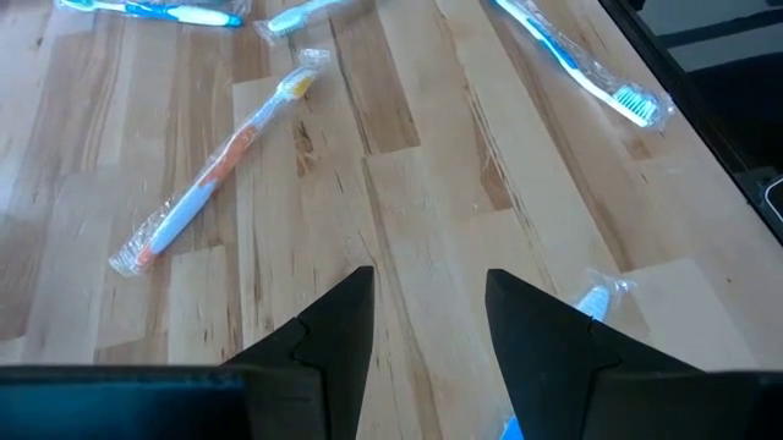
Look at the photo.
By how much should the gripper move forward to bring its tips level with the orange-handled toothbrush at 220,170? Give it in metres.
Close to 0.173 m.
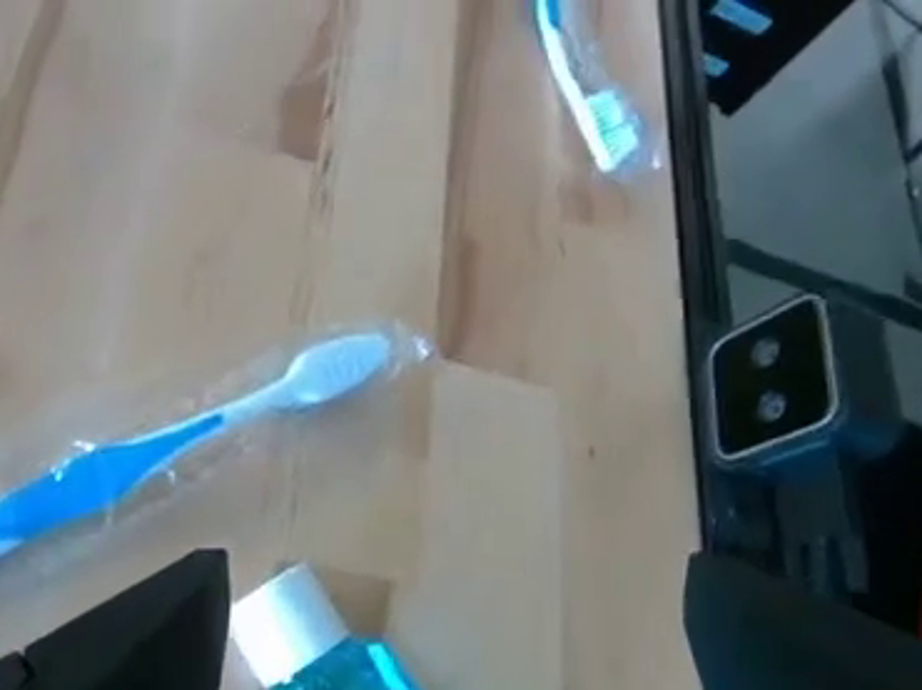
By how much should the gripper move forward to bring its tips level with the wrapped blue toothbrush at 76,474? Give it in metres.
Close to 0.071 m.
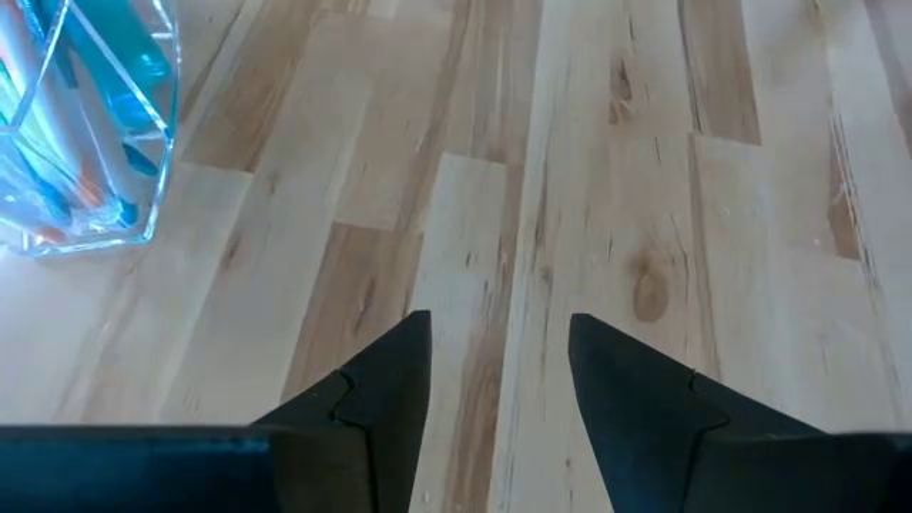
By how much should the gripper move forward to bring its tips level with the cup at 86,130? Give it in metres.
Close to 0.089 m.
